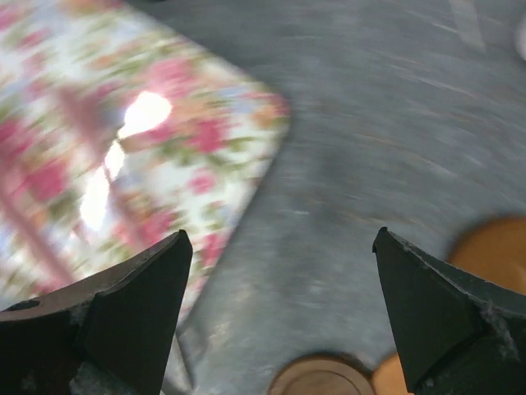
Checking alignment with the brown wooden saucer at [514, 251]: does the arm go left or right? right
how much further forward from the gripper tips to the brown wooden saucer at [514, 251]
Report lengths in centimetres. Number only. 6
